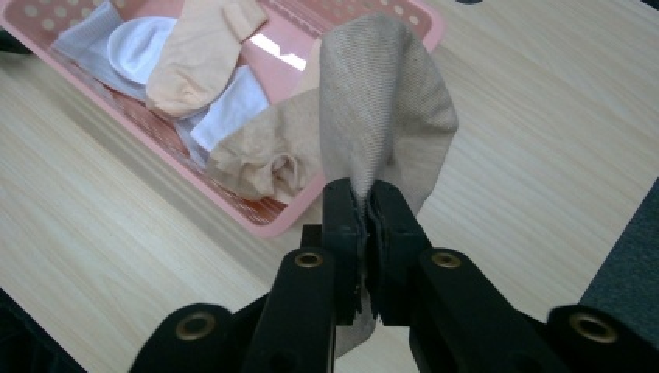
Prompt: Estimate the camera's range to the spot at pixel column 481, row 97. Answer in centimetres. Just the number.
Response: 32.6

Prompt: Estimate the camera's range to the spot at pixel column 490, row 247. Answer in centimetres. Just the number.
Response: 29.9

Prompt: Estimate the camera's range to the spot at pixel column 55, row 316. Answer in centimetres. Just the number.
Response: 29.8

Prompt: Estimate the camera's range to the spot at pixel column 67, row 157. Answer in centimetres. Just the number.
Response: 32.6

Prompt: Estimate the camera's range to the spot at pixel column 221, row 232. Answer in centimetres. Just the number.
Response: 30.7

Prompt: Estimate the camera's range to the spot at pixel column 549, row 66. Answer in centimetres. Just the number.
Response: 33.0

